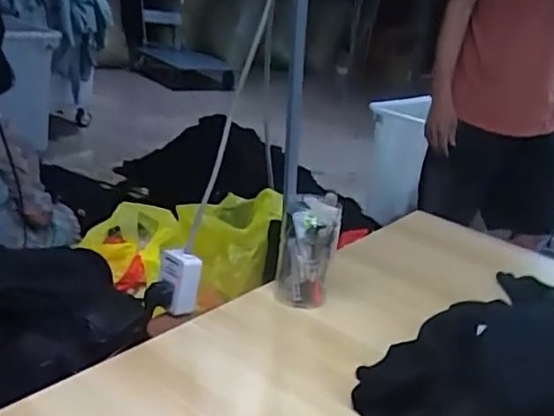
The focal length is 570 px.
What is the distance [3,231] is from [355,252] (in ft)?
3.60

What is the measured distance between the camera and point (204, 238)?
105.4 cm

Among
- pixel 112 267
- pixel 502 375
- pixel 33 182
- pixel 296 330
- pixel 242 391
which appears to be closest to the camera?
pixel 502 375

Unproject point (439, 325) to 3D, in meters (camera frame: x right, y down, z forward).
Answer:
(0.202, 0.146, 0.688)

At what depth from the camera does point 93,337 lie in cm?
79.9

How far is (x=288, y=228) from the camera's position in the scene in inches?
31.77

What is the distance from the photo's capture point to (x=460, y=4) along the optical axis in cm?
160.6

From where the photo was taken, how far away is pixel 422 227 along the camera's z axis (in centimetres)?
110.4

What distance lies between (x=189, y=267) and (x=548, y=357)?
19.42 inches

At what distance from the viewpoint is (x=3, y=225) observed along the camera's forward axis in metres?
1.63

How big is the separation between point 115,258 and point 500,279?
2.278ft

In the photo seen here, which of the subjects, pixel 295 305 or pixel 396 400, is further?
pixel 295 305

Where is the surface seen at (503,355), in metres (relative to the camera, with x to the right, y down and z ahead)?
(0.252, 0.164, 0.609)

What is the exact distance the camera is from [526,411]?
0.55m

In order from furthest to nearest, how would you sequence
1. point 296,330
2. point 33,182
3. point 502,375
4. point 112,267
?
point 33,182, point 112,267, point 296,330, point 502,375

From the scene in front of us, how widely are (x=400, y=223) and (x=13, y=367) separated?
73.4 centimetres

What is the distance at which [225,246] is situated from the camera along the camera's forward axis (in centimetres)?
98.3

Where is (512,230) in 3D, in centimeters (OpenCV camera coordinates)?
(77.2, 7.5, 181.7)

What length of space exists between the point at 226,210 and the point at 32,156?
797 mm

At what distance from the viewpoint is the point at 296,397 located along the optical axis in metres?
0.64

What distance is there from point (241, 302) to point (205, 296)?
0.486ft

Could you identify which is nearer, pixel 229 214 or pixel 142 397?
pixel 142 397

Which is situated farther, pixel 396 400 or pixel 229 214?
pixel 229 214
